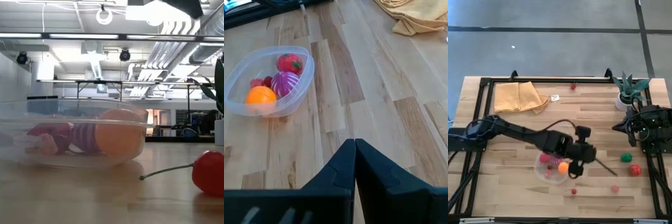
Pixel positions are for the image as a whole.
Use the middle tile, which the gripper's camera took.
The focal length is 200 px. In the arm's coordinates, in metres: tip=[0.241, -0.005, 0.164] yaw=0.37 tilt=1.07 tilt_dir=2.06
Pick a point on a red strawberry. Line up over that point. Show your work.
Red strawberry: at (290, 63)
Going straight down, the gripper lands at: (377, 222)
Gap right in the image ≈ -0.133 m
Gap up in the image ≈ 0.269 m
Image right, in the arm's axes = (cos(yaw), sin(yaw)) = (cos(0.37), sin(0.37)) = (0.932, 0.362)
Image up, in the arm's axes = (-sin(yaw), cos(yaw)) = (-0.362, 0.932)
Move = gap right × image right + gap up × image up = -0.133 × (0.932, 0.362) + 0.269 × (-0.362, 0.932) = (-0.221, 0.203) m
Target = tip + move = (0.241, -0.005) + (-0.221, 0.203) = (0.020, 0.198) m
Distance to move = √((-0.221)² + 0.203²) = 0.300 m
Already lined up (within 0.02 m)? 0.300 ≥ 0.02, so no
